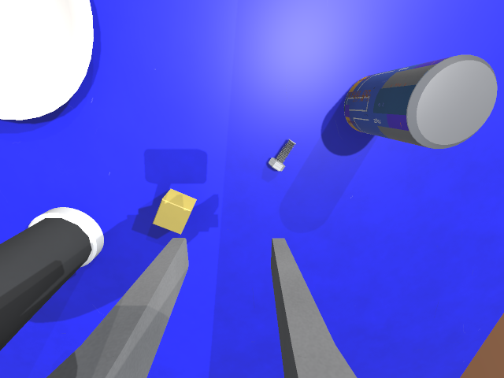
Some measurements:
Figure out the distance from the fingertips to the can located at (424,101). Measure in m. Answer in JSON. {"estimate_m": 0.174}
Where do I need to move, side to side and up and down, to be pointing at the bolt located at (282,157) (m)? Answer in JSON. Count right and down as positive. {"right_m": 0.050, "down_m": -0.010}
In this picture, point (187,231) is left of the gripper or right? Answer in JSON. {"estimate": "left"}
